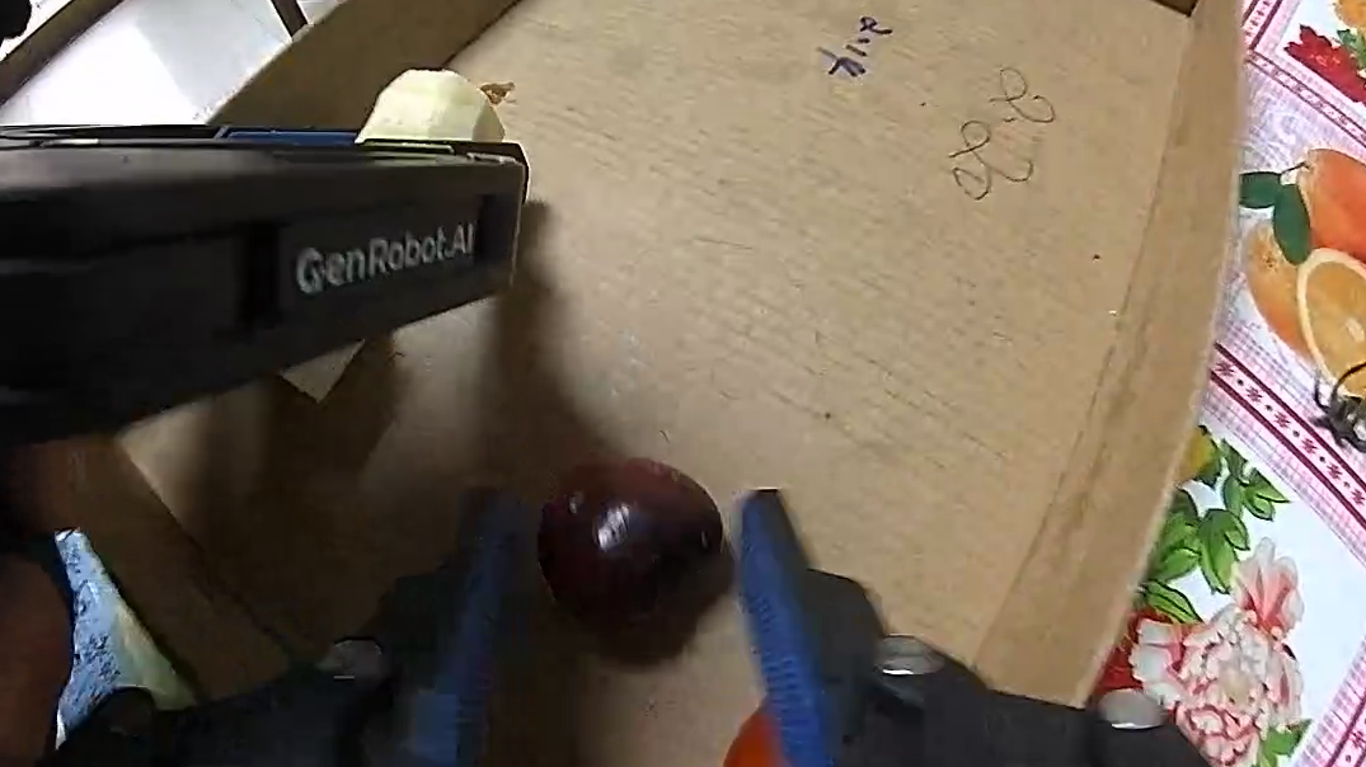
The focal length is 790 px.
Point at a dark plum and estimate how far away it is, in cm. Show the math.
Pixel: (629, 536)
Edge pixels: (551, 589), (689, 476)
Size in pixels = √((689 − 551)² + (589 − 476)²) = 178 px
Real size ≈ 2.9 cm
Distance = focal length × real size / size in pixels = 790 × 2.9 / 178 = 12.9 cm
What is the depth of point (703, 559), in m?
0.125
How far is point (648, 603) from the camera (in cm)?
11.8
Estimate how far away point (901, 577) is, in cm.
12.5
